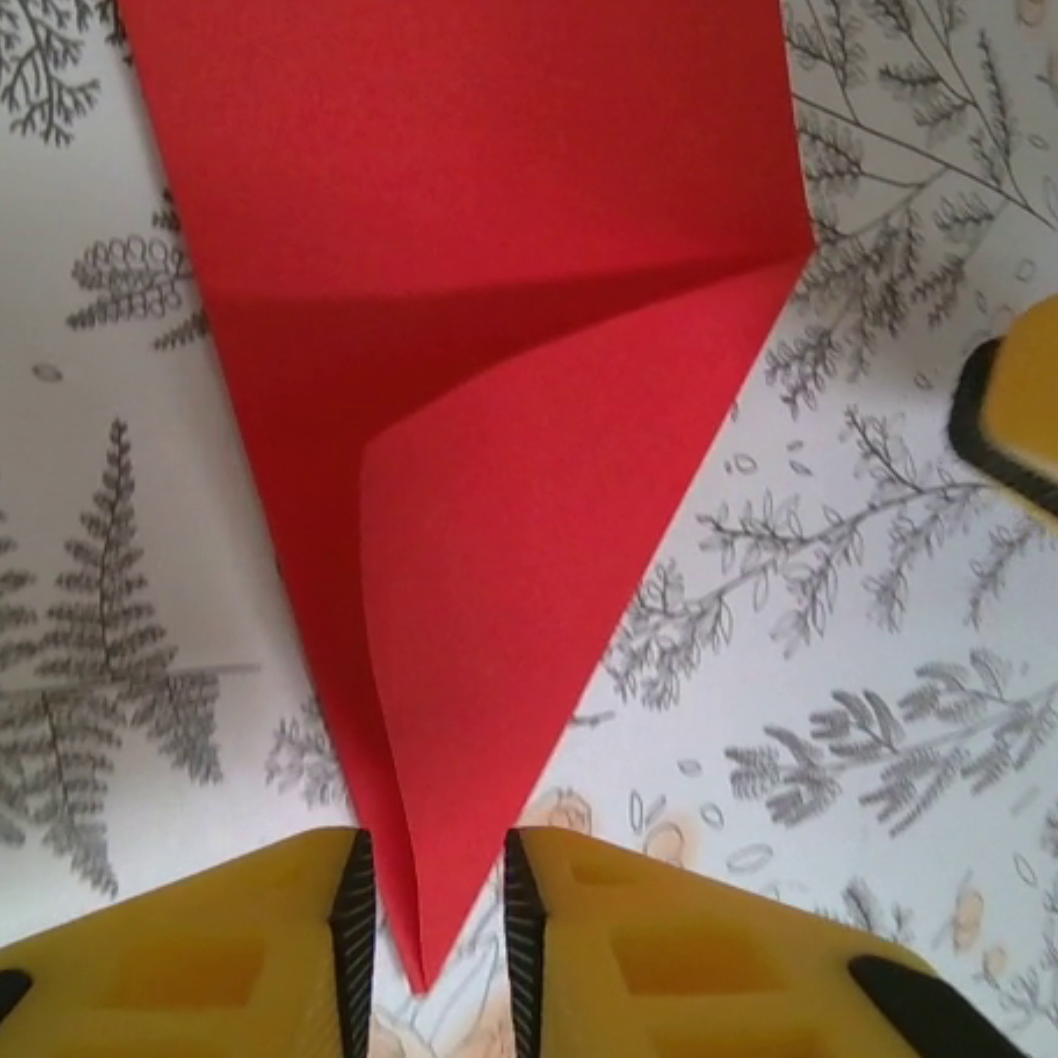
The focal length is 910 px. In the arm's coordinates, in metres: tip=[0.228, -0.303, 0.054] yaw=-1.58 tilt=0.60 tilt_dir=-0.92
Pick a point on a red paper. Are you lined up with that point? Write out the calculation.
Red paper: at (495, 214)
Spot straight below the gripper: (303, 752)
Gap right in the image ≈ 0.030 m
Gap up in the image ≈ 0.076 m
Image right, in the arm's axes = (cos(yaw), sin(yaw)) = (cos(-1.58), sin(-1.58)) = (-0.009, -1.000)
Image up, in the arm's axes = (-sin(yaw), cos(yaw)) = (1.000, -0.009)
Move = gap right × image right + gap up × image up = 0.030 × (-0.009, -1.000) + 0.076 × (1.000, -0.009) = (0.076, -0.031) m
Target = tip + move = (0.228, -0.303) + (0.076, -0.031) = (0.304, -0.334) m
Length of the move = √(0.076² + (-0.031)²) = 0.082 m
Lined up (within 0.02 m)? 0.082 ≥ 0.02, so no
